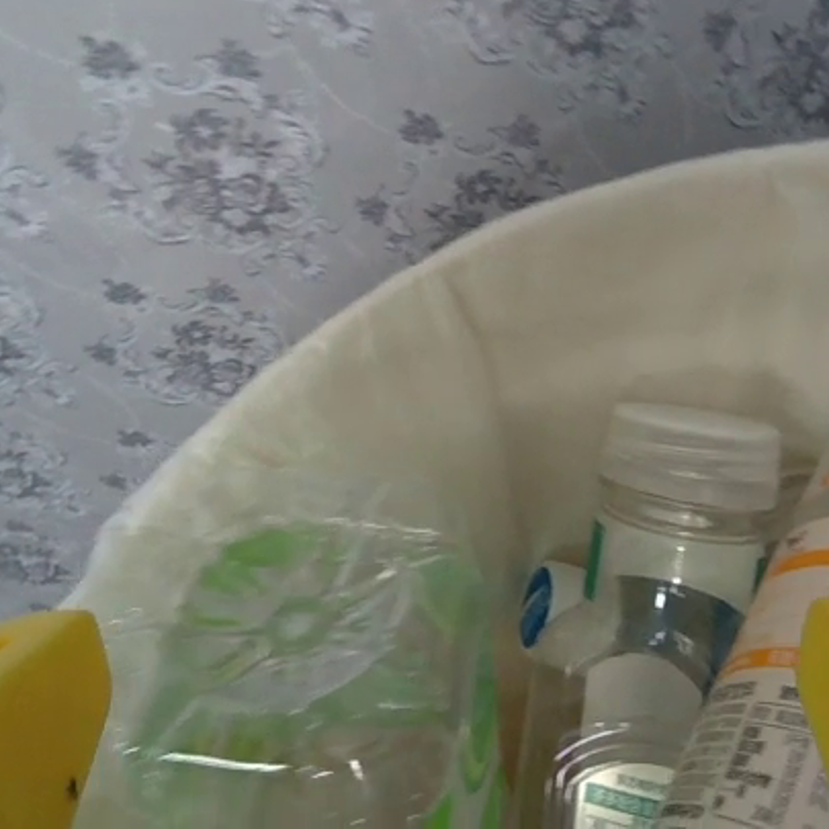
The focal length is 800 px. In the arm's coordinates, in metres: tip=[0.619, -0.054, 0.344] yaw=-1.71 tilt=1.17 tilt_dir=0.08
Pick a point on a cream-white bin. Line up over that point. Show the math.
Cream-white bin: at (770, 281)
Going straight down, the gripper lands at: (679, 781)
Gap right in the image ≈ 0.048 m
Gap up in the image ≈ 0.077 m
Image right, in the arm's axes = (cos(yaw), sin(yaw)) = (cos(-1.71), sin(-1.71)) = (-0.139, -0.990)
Image up, in the arm's axes = (-sin(yaw), cos(yaw)) = (0.990, -0.139)
Move = gap right × image right + gap up × image up = 0.048 × (-0.139, -0.990) + 0.077 × (0.990, -0.139) = (0.070, -0.058) m
Goal = tip + move = (0.619, -0.054) + (0.070, -0.058) = (0.689, -0.112) m
Distance to move = √(0.070² + (-0.058)²) = 0.091 m
Lined up before moving (within 0.02 m)? 0.091 ≥ 0.02, so no
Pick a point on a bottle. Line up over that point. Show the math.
Bottle: at (656, 512)
Going straight down, the gripper lands at: (679, 781)
Gap right in the image ≈ 0.009 m (as if seen from straight overhead; perspective puts the point's pixel left of the landing spot)
Gap up in the image ≈ 0.054 m
Image right, in the arm's axes = (cos(yaw), sin(yaw)) = (cos(-1.71), sin(-1.71)) = (-0.139, -0.990)
Image up, in the arm's axes = (-sin(yaw), cos(yaw)) = (0.990, -0.139)
Move = gap right × image right + gap up × image up = 0.009 × (-0.139, -0.990) + 0.054 × (0.990, -0.139) = (0.052, -0.016) m
Goal = tip + move = (0.619, -0.054) + (0.052, -0.016) = (0.671, -0.070) m
Distance to move = √(0.052² + (-0.016)²) = 0.054 m
Lined up before moving (within 0.02 m)? 0.054 ≥ 0.02, so no
